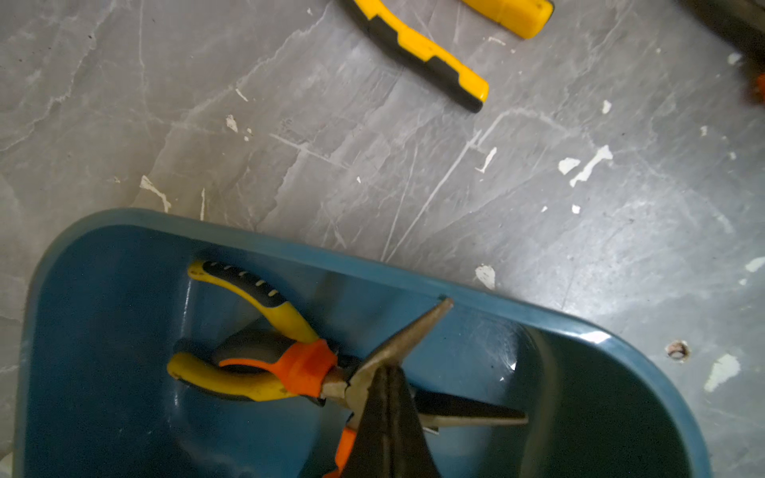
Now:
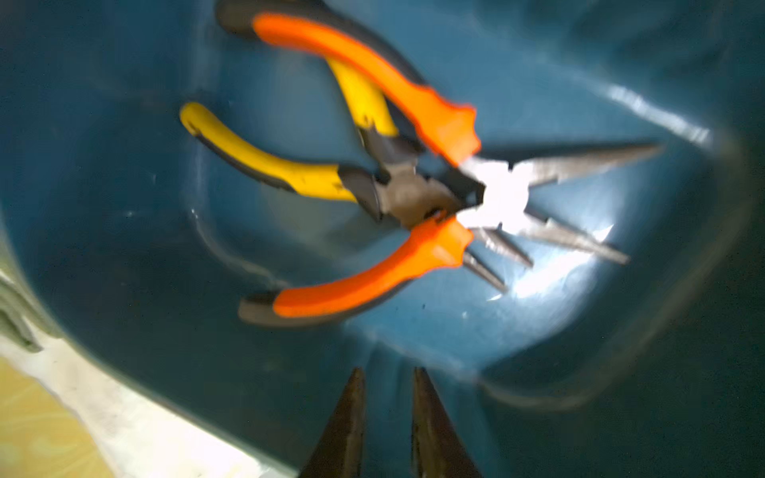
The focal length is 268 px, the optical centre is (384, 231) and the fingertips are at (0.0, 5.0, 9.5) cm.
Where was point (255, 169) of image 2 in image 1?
[223, 393]
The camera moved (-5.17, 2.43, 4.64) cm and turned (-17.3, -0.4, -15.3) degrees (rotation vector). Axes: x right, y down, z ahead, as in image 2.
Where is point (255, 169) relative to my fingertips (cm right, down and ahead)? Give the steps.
Match in image 1: (223, 393)
Lens distortion: small, but non-square pixels can throw off triangulation
Estimated depth ≈ 11.6 cm
Right of the camera ≈ -5.6 cm
Down from the camera ≈ -2.5 cm
From the fingertips = (right, down, depth) - fingertips = (-5.6, -2.5, 11.6) - (0.0, 5.0, 9.5) = (-5.6, -7.5, 2.1) cm
Between the fingers? no
